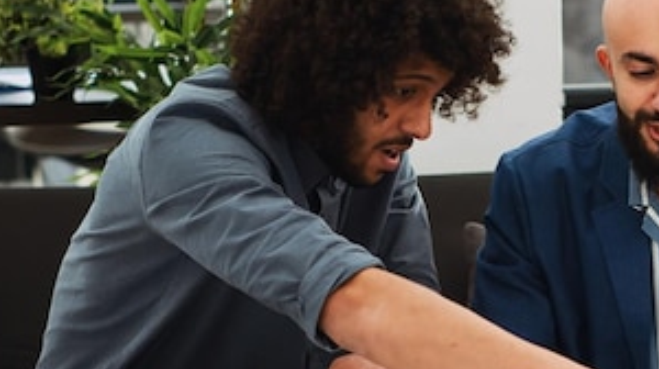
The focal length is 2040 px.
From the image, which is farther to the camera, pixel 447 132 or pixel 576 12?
pixel 576 12

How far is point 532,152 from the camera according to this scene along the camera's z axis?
276 centimetres

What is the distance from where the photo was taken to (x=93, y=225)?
2.52m

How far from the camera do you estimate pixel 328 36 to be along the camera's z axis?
92.5 inches

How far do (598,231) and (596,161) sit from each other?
107mm

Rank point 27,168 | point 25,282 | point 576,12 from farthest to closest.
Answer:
point 27,168
point 576,12
point 25,282

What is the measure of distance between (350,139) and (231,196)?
0.76ft

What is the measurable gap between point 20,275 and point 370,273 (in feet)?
3.64

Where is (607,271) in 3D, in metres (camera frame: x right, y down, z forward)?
(0.36, 0.11, 2.66)

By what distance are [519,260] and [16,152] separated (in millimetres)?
5663

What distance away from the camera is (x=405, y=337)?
2060 millimetres

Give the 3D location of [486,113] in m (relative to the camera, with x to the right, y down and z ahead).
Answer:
(0.28, -0.13, 3.59)

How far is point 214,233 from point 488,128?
1432mm

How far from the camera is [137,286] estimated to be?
2494 millimetres

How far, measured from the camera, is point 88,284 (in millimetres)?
2509

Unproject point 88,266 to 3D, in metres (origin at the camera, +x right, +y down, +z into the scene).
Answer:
(-0.29, 0.10, 2.51)

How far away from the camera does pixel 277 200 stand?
2.20m

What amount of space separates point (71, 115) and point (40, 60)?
0.41 feet

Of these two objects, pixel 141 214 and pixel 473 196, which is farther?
pixel 473 196

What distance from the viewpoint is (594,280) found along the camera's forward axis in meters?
2.67

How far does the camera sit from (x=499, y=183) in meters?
2.75

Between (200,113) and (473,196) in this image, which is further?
(473,196)

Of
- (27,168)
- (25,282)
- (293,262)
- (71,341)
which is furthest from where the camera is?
(27,168)
